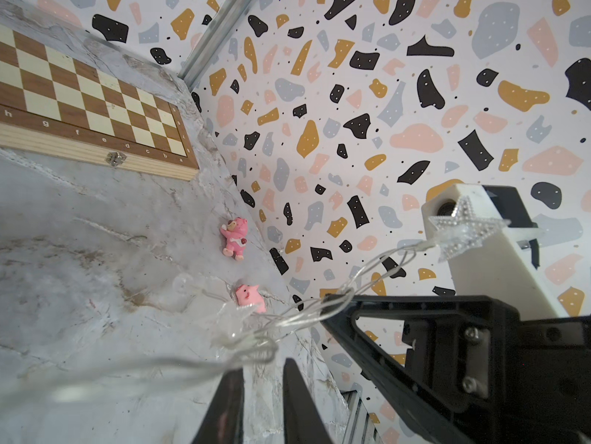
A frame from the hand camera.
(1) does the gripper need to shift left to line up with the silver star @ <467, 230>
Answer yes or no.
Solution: no
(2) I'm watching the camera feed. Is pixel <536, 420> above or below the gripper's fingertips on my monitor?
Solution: below
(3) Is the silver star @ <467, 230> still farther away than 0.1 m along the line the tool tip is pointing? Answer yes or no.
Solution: no
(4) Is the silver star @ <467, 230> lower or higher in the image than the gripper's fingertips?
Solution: higher
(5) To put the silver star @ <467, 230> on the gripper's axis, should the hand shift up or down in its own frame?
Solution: up
